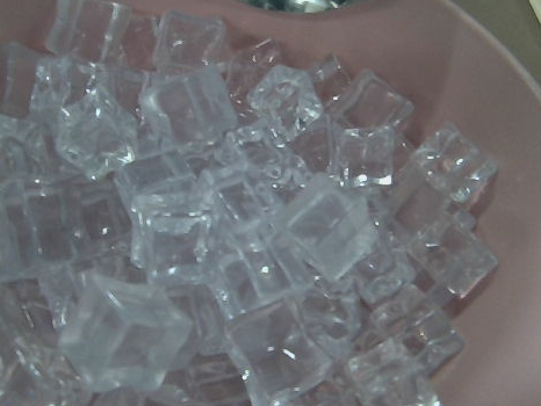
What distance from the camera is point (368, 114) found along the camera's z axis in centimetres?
20.5

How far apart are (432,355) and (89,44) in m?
0.157

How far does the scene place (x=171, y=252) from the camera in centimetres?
15.7

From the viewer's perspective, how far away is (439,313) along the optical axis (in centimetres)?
17.4

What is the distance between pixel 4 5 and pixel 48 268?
93 mm

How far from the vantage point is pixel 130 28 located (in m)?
0.200

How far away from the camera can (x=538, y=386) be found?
0.126 metres

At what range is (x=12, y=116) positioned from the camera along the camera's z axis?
0.540 feet

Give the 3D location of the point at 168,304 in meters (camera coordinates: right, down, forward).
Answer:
(-0.028, 0.028, 0.146)

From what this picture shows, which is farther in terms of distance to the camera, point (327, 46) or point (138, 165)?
point (327, 46)

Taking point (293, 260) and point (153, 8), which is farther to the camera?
point (153, 8)

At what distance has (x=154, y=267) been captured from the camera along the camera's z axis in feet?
0.506

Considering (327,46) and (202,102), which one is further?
(327,46)

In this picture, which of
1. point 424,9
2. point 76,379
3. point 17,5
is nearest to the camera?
point 76,379

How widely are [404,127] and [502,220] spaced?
0.050 m

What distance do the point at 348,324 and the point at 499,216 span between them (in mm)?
64

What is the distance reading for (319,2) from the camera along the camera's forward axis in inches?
8.05

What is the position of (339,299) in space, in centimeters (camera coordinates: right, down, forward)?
(2.1, 3.0, 16.8)

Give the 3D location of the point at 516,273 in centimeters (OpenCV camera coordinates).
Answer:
(7.4, 2.1, 16.8)

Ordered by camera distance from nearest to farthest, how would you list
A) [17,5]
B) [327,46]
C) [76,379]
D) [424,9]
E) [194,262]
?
1. [76,379]
2. [194,262]
3. [17,5]
4. [424,9]
5. [327,46]

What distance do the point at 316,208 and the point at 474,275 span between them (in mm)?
56

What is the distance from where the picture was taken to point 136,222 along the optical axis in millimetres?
159

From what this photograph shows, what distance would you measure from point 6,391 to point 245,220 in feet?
0.256
